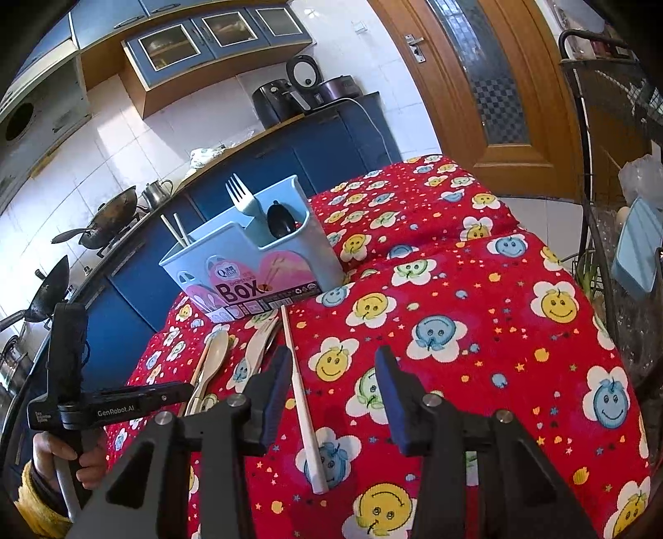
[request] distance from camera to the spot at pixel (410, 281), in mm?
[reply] 198
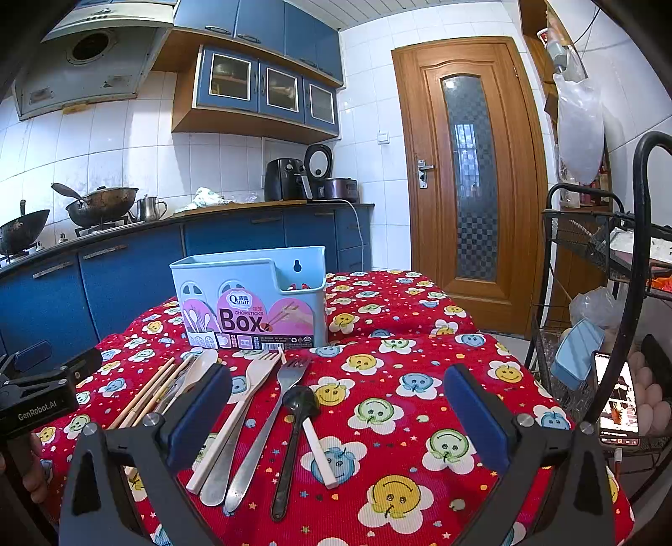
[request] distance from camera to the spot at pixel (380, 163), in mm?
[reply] 1518
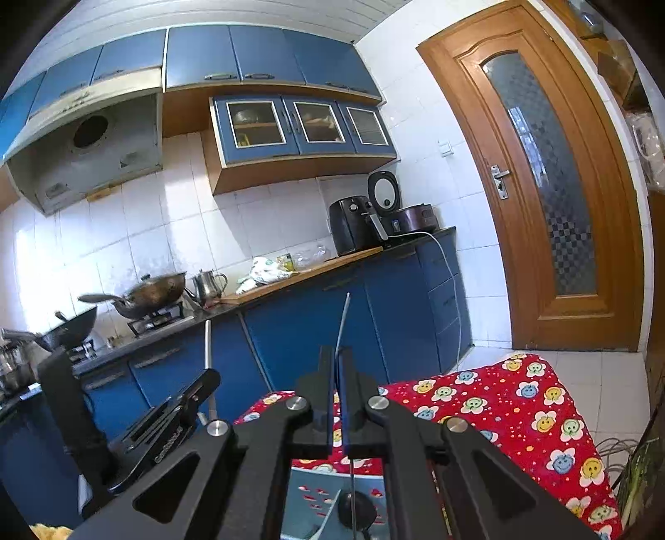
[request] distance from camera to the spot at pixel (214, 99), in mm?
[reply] 827
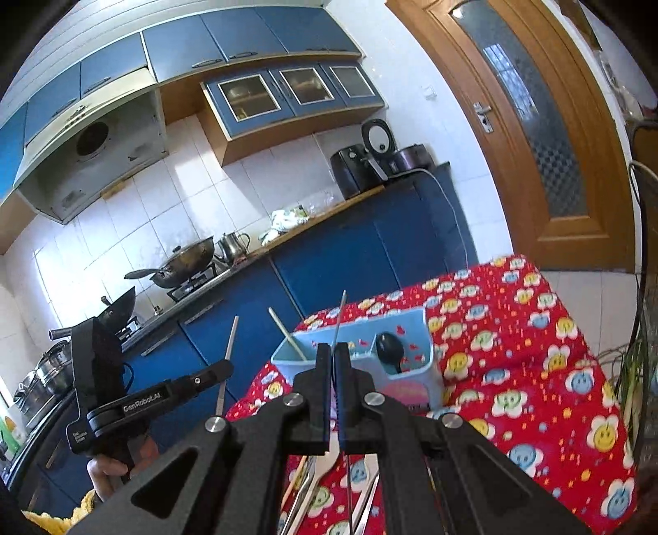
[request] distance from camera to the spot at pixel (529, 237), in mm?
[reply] 1097
